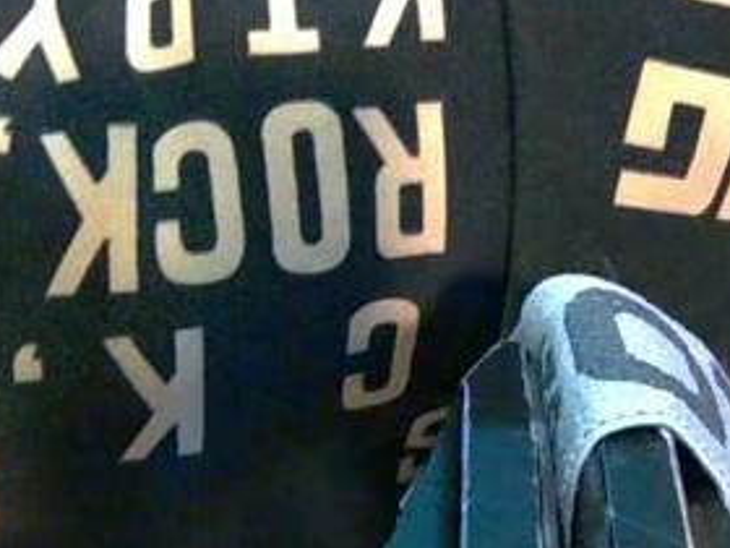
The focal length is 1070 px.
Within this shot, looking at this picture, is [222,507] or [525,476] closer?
[525,476]

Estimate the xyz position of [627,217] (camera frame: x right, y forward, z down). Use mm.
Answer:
(34, 133, -7)

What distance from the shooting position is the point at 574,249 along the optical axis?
13.1 centimetres

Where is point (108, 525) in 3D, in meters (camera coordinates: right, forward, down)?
(-0.030, 0.129, 0.030)

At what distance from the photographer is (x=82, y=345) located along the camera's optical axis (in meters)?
0.12

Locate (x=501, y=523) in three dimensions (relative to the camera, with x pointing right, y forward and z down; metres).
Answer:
(0.009, 0.072, 0.017)

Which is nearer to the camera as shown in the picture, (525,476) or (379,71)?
(525,476)

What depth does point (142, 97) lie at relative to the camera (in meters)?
0.12

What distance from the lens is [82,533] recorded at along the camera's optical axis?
0.13 meters

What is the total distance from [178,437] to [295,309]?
20mm

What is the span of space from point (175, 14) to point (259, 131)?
16 millimetres

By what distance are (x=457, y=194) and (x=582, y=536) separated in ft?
0.20

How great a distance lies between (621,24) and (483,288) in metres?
0.04

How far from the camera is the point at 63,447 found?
0.12 meters

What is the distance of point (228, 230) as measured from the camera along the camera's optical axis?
0.398ft

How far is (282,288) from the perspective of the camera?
0.12 m

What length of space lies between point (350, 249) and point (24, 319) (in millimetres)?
36

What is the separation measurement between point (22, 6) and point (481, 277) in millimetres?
61

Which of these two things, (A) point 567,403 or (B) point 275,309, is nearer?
(A) point 567,403

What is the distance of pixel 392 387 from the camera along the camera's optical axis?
0.13 metres

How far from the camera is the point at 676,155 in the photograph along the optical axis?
0.436 ft
